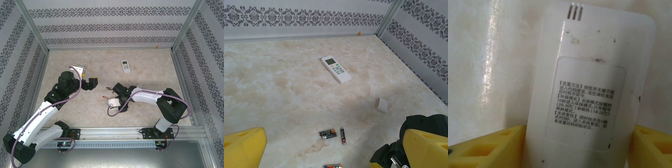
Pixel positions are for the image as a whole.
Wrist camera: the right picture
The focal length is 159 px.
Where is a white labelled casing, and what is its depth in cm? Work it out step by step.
Position in the image: (590, 75)
Edge pixels: (534, 82), (640, 97)
Apparent size = √((640 − 534)² + (97 − 82)²) = 107 px
Real size ≈ 5.4 cm
Distance = focal length × real size ÷ apparent size = 159 × 5.4 ÷ 107 = 8.0 cm
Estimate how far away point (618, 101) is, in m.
0.079
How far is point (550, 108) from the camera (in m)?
0.077
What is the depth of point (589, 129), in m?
0.078
